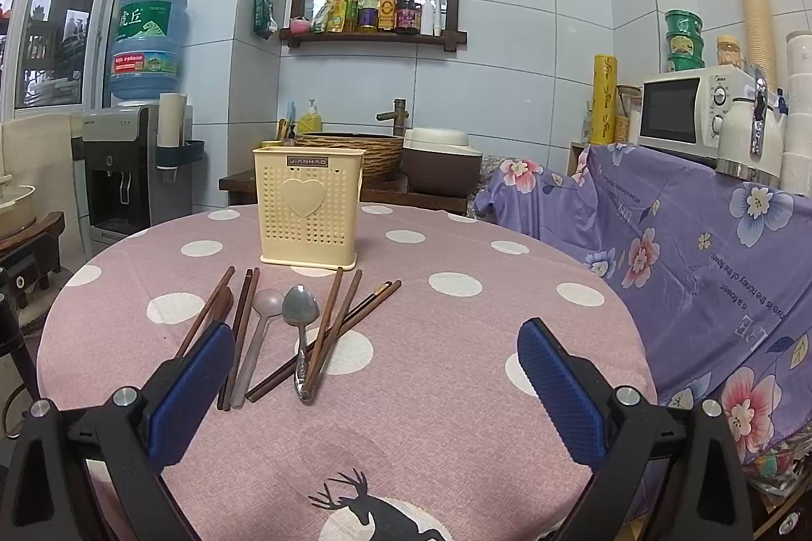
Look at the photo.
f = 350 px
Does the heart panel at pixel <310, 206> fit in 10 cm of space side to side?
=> Yep.
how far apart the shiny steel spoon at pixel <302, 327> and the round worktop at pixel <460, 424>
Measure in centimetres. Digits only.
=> 17.5
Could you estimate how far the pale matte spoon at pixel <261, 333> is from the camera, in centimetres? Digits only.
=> 30.7
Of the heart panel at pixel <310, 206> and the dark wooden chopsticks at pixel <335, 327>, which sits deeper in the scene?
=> heart panel
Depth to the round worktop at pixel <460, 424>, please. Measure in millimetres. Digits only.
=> 212
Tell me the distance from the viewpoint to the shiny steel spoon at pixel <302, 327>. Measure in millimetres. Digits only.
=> 321
